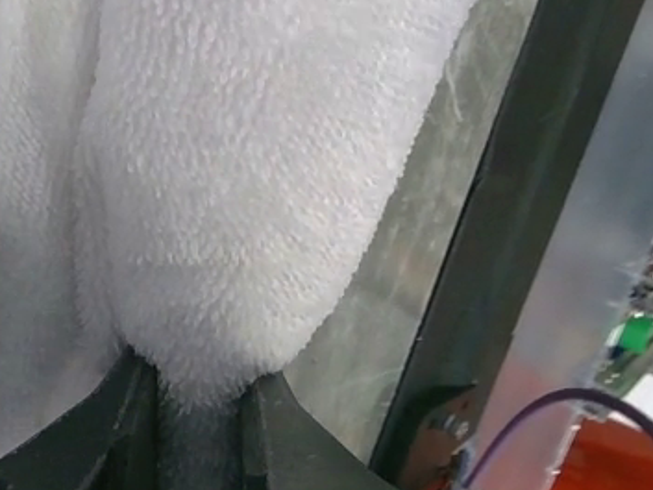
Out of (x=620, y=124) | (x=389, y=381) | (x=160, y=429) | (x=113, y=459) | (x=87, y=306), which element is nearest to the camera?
(x=113, y=459)

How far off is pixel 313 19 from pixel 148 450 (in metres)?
0.065

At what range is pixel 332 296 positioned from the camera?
128 millimetres

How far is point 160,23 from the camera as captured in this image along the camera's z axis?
0.106 metres

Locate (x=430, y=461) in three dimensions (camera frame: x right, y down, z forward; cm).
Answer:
(4.9, 10.4, 35.4)

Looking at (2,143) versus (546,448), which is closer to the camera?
(2,143)

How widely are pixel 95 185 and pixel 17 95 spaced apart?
1.9 centimetres

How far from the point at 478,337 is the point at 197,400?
26.4 cm

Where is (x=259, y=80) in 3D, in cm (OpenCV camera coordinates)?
(-1.0, -2.4, 10.7)

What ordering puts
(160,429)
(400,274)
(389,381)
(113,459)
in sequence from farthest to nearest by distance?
(389,381) → (400,274) → (160,429) → (113,459)

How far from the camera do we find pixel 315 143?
0.370 ft

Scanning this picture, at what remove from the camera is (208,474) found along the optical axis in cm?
12.3

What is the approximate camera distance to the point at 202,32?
0.105 metres

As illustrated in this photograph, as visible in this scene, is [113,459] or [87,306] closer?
[113,459]

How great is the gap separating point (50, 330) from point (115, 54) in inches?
2.31

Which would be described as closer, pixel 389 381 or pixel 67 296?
pixel 67 296

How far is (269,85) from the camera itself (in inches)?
4.24

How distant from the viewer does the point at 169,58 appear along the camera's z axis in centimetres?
10.7

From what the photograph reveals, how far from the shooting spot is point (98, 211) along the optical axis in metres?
0.123

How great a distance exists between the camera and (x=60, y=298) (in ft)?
0.451

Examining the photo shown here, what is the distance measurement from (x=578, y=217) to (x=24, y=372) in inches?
14.22

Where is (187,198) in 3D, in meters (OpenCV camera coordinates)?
(-0.022, -0.007, 0.112)
